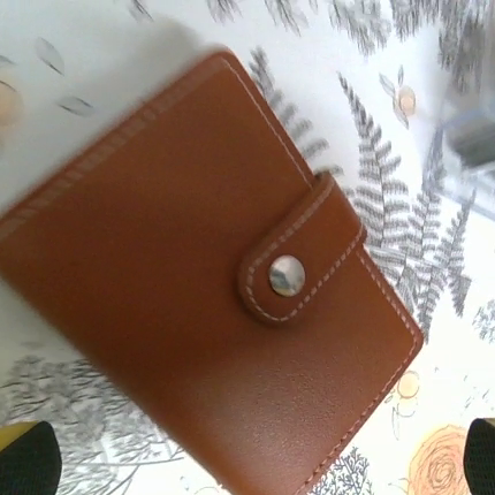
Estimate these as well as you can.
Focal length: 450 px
width of the wallet at (x=200, y=265)	10.2 centimetres
distance from camera to the wallet at (x=200, y=265)	10.5 centimetres
